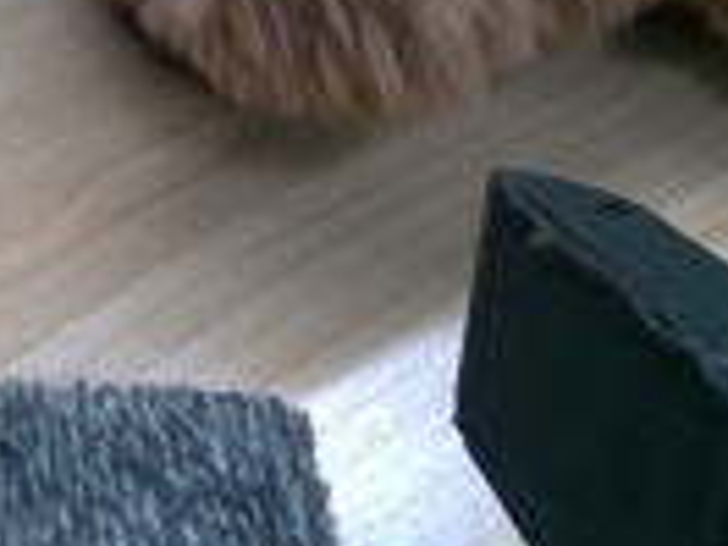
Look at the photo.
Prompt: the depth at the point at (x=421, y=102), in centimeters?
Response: roughly 22.1 centimeters

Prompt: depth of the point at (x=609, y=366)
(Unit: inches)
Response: roughly 3.7 inches

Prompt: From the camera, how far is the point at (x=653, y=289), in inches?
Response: roughly 3.6 inches

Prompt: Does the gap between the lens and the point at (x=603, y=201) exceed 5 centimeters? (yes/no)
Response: yes

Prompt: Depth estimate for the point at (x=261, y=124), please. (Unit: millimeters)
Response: roughly 239 millimeters

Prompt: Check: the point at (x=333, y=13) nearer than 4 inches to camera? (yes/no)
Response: no

